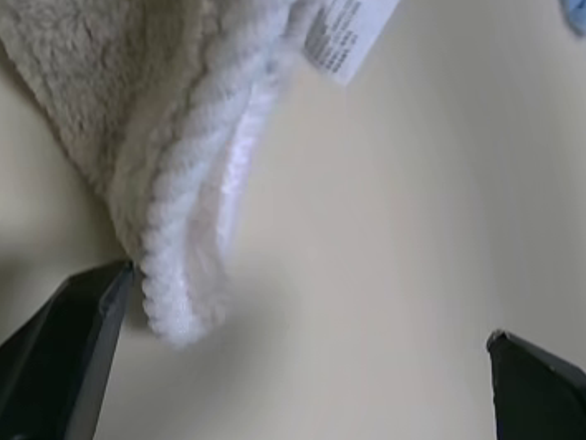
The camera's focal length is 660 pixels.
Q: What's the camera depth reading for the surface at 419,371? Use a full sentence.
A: Seen from the camera, the surface at 419,371 lies at a depth of 0.237m.
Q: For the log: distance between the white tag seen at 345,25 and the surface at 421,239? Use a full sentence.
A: The straight-line distance between the white tag seen at 345,25 and the surface at 421,239 is 0.082m.
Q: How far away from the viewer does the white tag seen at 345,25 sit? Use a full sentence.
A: The white tag seen at 345,25 lies at roughly 0.237m from the camera.
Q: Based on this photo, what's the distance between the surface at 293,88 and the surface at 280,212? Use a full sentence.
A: Measured point to point, the surface at 293,88 and the surface at 280,212 are 0.044m apart.
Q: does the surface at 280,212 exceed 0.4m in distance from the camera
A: No.
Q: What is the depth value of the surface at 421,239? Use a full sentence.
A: Relative to the camera, the surface at 421,239 sits at a depth of 0.250m.
